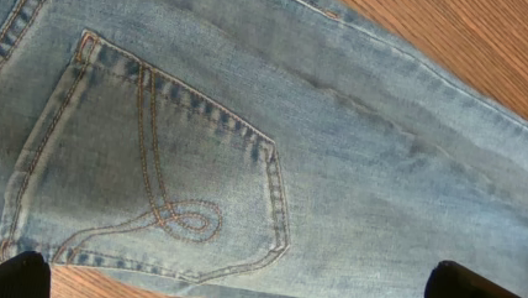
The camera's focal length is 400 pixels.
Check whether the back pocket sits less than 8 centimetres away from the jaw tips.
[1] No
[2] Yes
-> 1
